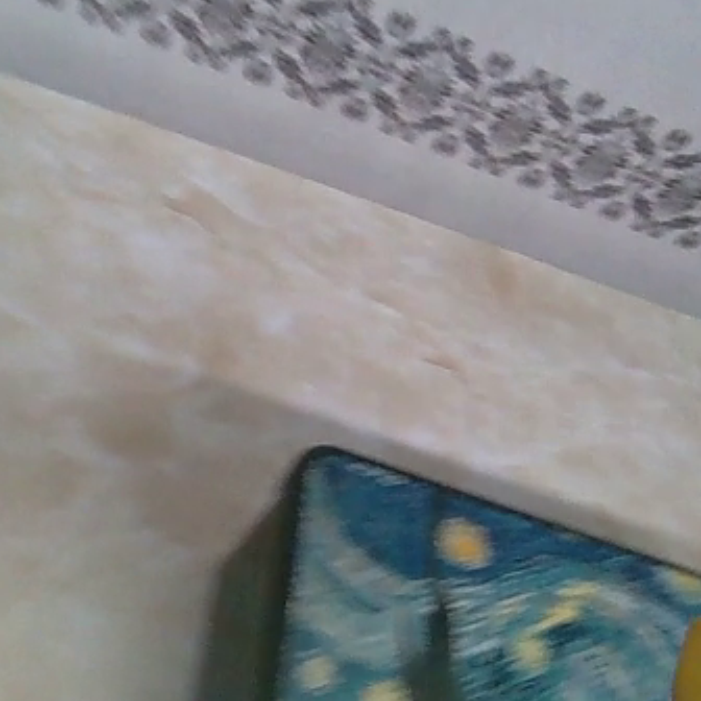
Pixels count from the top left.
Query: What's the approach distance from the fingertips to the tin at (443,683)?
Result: 0.098 metres
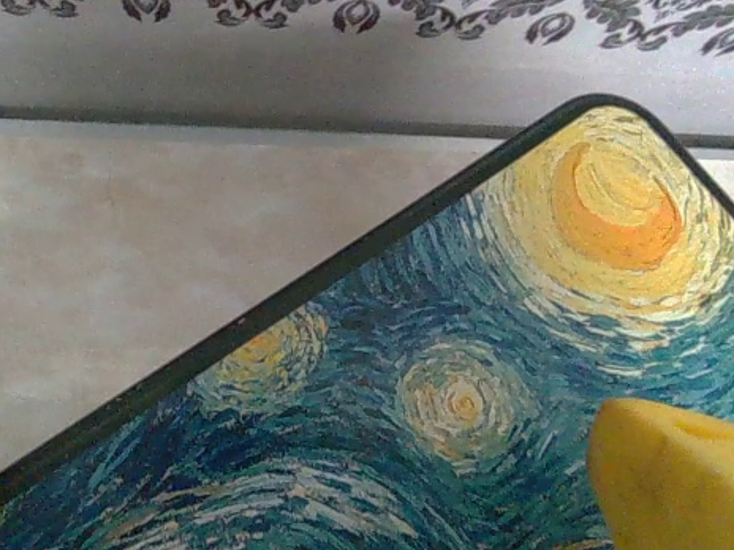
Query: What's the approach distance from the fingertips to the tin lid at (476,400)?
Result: 0.009 metres
